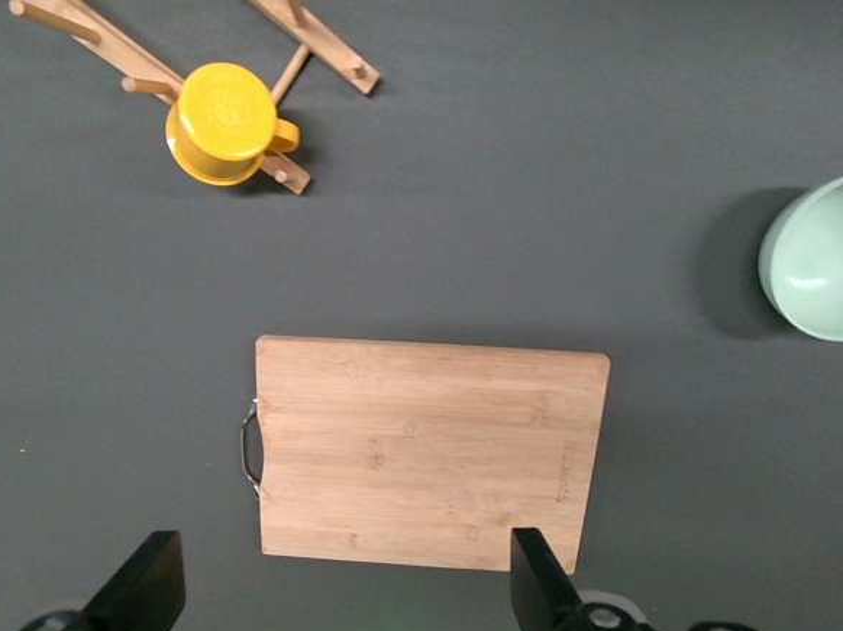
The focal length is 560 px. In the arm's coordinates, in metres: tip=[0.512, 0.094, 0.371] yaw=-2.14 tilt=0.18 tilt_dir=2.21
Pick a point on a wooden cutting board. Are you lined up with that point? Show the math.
Wooden cutting board: at (410, 452)
Going straight down, the gripper lands at: (397, 318)
Offset right in the image ≈ 0.010 m
Offset up in the image ≈ -0.131 m
Image right, in the arm's axes = (cos(yaw), sin(yaw)) = (cos(-2.14), sin(-2.14)) = (-0.539, -0.842)
Image up, in the arm's axes = (-sin(yaw), cos(yaw)) = (0.842, -0.539)
Move = offset right × image right + offset up × image up = 0.010 × (-0.539, -0.842) + (-0.131) × (0.842, -0.539) = (-0.116, 0.062) m
New position = tip + move = (0.512, 0.094) + (-0.116, 0.062) = (0.396, 0.156) m
Length of the move = √((-0.116)² + 0.062²) = 0.132 m
Lined up (within 0.02 m)? 0.132 ≥ 0.02, so no
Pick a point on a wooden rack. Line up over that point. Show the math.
Wooden rack: at (162, 75)
Going straight down, the gripper lands at: (397, 318)
Offset right in the image ≈ -0.175 m
Offset up in the image ≈ 0.204 m
Image right, in the arm's axes = (cos(yaw), sin(yaw)) = (cos(-2.14), sin(-2.14)) = (-0.539, -0.842)
Image up, in the arm's axes = (-sin(yaw), cos(yaw)) = (0.842, -0.539)
Move = offset right × image right + offset up × image up = -0.175 × (-0.539, -0.842) + 0.204 × (0.842, -0.539) = (0.266, 0.037) m
New position = tip + move = (0.512, 0.094) + (0.266, 0.037) = (0.778, 0.131) m
Length of the move = √(0.266² + 0.037²) = 0.269 m
Lined up before the move (within 0.02 m)? 0.269 ≥ 0.02, so no
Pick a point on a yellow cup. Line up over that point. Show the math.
Yellow cup: at (223, 123)
Going straight down, the gripper lands at: (397, 318)
Offset right in the image ≈ -0.112 m
Offset up in the image ≈ 0.161 m
Image right, in the arm's axes = (cos(yaw), sin(yaw)) = (cos(-2.14), sin(-2.14)) = (-0.539, -0.842)
Image up, in the arm's axes = (-sin(yaw), cos(yaw)) = (0.842, -0.539)
Move = offset right × image right + offset up × image up = -0.112 × (-0.539, -0.842) + 0.161 × (0.842, -0.539) = (0.196, 0.008) m
New position = tip + move = (0.512, 0.094) + (0.196, 0.008) = (0.708, 0.102) m
Length of the move = √(0.196² + 0.008²) = 0.196 m
Lined up before the move (within 0.02 m)? 0.196 ≥ 0.02, so no
